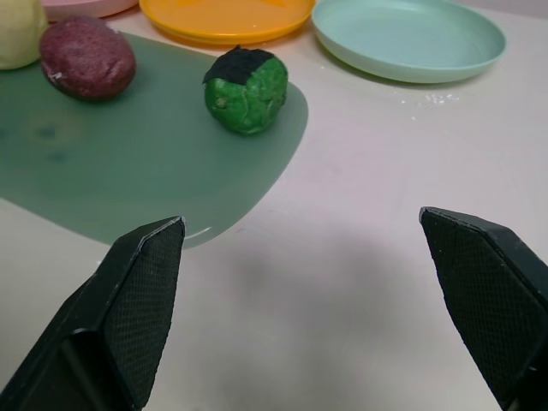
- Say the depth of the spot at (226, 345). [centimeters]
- About 14.6 centimeters from the camera.
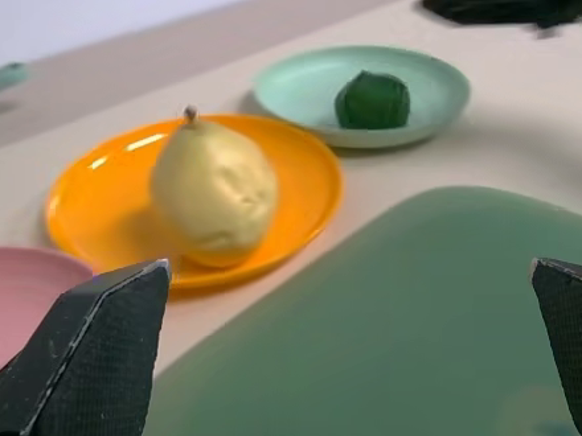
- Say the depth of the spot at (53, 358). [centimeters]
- About 6.3 centimeters from the camera.
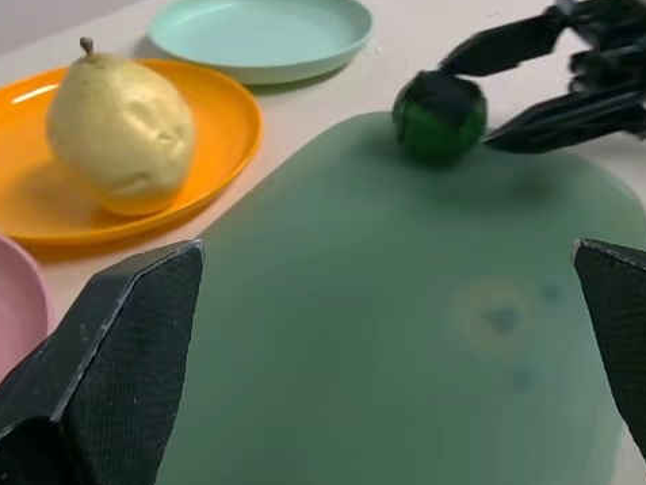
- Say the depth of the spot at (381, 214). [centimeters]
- About 29.6 centimeters from the camera.
